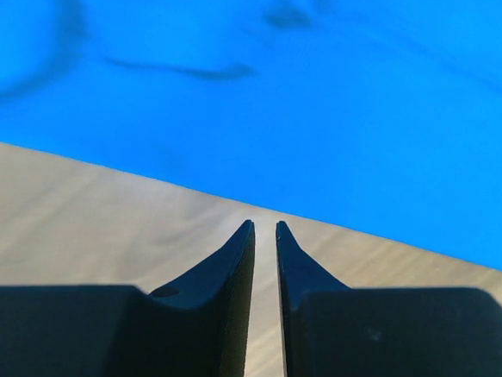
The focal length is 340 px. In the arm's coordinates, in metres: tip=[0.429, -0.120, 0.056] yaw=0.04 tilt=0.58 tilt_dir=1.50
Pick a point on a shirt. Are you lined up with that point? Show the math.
Shirt: at (301, 86)
Where the gripper would land: (262, 198)
Gap right in the picture: about 0.020 m
Gap up in the picture: about 0.057 m
Picture right, in the arm's axes = (cos(yaw), sin(yaw)) = (cos(0.04), sin(0.04)) = (0.999, 0.040)
Picture up, in the arm's axes = (-sin(yaw), cos(yaw)) = (-0.040, 0.999)
Move = gap right * picture right + gap up * picture up = 0.020 * (0.999, 0.040) + 0.057 * (-0.040, 0.999) = (0.018, 0.058) m
Goal = tip + move = (0.429, -0.120) + (0.018, 0.058) = (0.447, -0.062) m
Length of the move = sqrt(0.018^2 + 0.058^2) = 0.061 m
Lined up (within 0.02 m)? 0.061 >= 0.02, so no
